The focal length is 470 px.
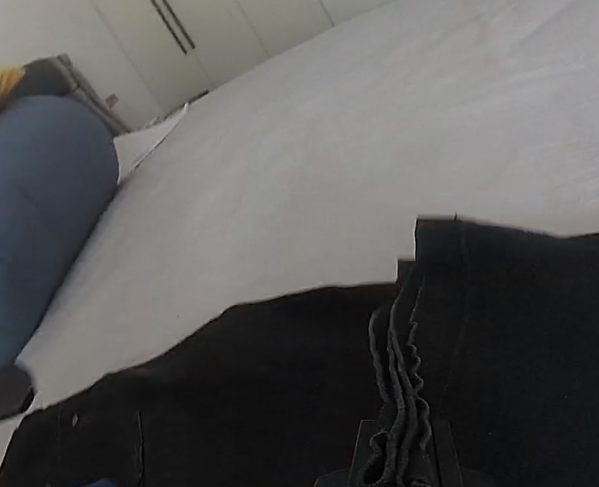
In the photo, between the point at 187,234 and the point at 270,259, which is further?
the point at 187,234

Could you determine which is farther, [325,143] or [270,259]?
[325,143]

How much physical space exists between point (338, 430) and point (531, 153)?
0.712 feet

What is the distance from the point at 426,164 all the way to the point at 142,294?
1.000 feet

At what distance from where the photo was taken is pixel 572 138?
26.6 centimetres

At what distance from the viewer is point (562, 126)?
284mm

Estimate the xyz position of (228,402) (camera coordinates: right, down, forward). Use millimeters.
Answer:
(-39, 79, 229)

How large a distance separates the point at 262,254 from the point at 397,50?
451 millimetres

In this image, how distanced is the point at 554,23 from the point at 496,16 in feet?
0.469

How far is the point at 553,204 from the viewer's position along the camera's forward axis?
0.229 m

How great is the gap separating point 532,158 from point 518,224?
70mm

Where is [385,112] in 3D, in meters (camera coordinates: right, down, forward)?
(0.084, -0.139, 0.473)

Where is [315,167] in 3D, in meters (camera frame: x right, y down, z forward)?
(0.014, -0.073, 0.451)

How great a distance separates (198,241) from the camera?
48.0cm

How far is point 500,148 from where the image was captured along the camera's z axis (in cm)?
30.3

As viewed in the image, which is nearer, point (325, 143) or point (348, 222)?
point (348, 222)

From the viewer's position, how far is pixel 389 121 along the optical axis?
0.447 m

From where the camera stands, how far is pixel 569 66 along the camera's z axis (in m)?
0.355

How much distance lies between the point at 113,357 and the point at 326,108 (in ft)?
1.293

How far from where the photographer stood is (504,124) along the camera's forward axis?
0.328 meters

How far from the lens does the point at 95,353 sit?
430mm
